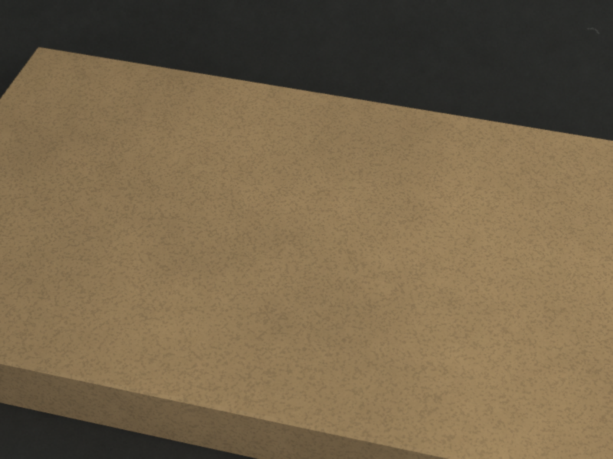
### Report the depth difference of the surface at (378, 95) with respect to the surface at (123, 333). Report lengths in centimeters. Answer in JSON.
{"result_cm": 11.3}

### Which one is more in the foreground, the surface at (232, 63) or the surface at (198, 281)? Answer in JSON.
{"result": "surface at (198, 281)"}

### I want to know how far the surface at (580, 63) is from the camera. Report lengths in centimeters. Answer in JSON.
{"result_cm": 41.8}

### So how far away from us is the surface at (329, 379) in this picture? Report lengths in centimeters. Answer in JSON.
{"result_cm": 27.7}

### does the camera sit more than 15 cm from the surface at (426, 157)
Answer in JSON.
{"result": true}

